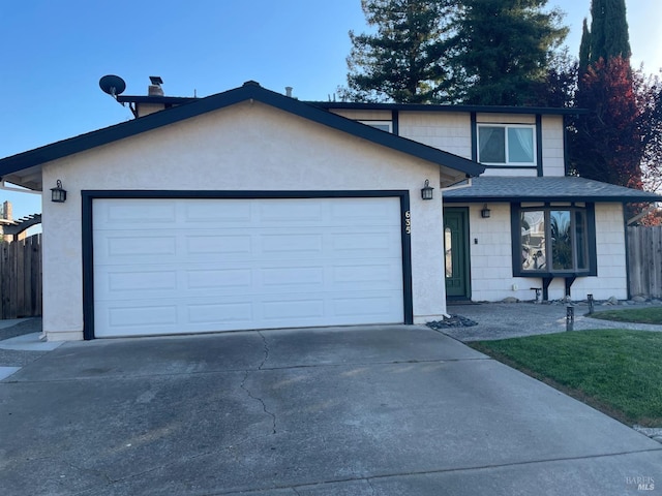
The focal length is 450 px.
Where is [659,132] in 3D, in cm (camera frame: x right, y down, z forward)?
(1144, -402, 1574)

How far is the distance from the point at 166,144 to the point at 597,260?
10674 millimetres

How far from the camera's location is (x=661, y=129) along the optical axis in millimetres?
15719

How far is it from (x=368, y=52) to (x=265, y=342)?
72.8ft

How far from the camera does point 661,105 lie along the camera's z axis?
50.8ft

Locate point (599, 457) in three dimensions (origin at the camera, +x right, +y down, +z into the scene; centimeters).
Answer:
(209, 163, 352)

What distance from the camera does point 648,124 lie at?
15680 mm

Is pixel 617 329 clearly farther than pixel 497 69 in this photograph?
No

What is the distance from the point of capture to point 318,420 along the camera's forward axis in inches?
163

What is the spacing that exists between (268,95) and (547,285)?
331 inches

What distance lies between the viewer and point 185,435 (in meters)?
3.86

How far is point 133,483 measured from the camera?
3.14 metres

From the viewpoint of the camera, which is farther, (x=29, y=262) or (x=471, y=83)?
(x=471, y=83)

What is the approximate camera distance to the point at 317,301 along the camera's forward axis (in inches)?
317

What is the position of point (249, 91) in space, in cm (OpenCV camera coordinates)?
(-137, -264, 762)

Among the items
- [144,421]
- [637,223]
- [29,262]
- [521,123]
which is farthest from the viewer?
[637,223]

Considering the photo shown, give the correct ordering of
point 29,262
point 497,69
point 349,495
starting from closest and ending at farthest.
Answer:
point 349,495
point 29,262
point 497,69

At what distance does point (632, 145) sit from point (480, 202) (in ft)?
28.1

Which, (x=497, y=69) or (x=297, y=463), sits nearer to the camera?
(x=297, y=463)

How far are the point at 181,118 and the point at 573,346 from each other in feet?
22.8

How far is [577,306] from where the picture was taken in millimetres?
11055

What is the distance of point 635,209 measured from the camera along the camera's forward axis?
17.4 metres

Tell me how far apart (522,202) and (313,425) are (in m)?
9.09
